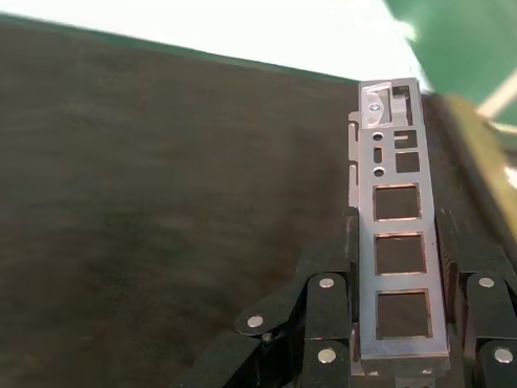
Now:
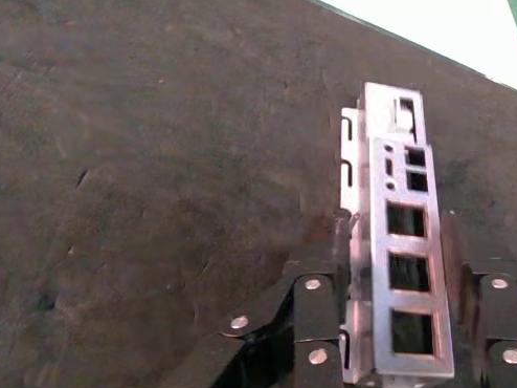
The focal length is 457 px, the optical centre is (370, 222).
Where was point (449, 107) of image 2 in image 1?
[317, 126]
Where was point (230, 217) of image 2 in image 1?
[133, 278]
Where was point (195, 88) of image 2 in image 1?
[76, 173]
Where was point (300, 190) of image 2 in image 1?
[192, 238]
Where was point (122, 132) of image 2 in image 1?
[19, 231]
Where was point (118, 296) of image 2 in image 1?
[49, 369]
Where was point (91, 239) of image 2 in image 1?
[13, 329]
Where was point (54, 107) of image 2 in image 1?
out of view
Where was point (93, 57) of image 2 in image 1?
out of view
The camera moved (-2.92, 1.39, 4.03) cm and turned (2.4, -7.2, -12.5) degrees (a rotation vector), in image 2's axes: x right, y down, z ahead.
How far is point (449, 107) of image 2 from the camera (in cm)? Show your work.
Match in image 1: (317, 126)
Lens distortion: small
With the camera's turn undone = (317, 126) rotated by (-2.4, 7.2, 12.5) degrees = (394, 143)
Shift in x = 394 - 449 = -55 px
Pixels from centre = 394 - 370 = 24 px
Depth = (focal length · move right - pixels from centre · move ahead) / shift = (457 · (-2.92) - 24 · 4.03) / (-55) = (-1334.44 - 96.72) / (-55) = -1431.16 / (-55) = 26.0 cm
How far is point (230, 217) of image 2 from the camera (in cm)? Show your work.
Match in image 1: (133, 278)
Lens distortion: small
With the camera's turn undone = (133, 278) rotated by (-2.4, 7.2, 12.5) degrees = (193, 250)
Shift in x = 193 - 230 = -37 px
Pixels from centre = 193 - 370 = -177 px
Depth = (focal length · move right - pixels from centre · move ahead) / shift = (457 · (-2.92) - (-177) · 4.03) / (-37) = (-1334.44 - (-713.31)) / (-37) = -621.13 / (-37) = 16.8 cm
